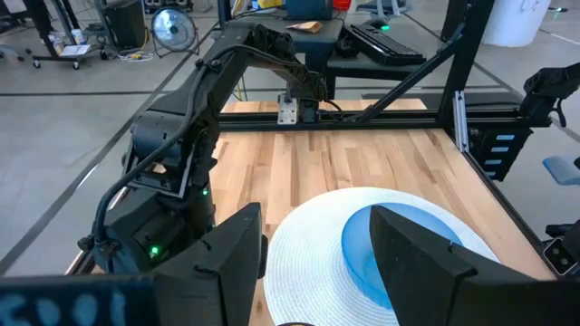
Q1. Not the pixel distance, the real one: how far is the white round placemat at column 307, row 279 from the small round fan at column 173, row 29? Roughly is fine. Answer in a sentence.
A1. As the crow flies, the white round placemat at column 307, row 279 to the small round fan at column 173, row 29 is 394 cm.

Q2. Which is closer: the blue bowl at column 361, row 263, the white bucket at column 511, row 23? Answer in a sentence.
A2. Of the white bucket at column 511, row 23 and the blue bowl at column 361, row 263, the one nearer the lens is the blue bowl.

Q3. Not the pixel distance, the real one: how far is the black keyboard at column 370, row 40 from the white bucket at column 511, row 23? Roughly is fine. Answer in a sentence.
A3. The distance of the black keyboard at column 370, row 40 from the white bucket at column 511, row 23 is about 349 cm.

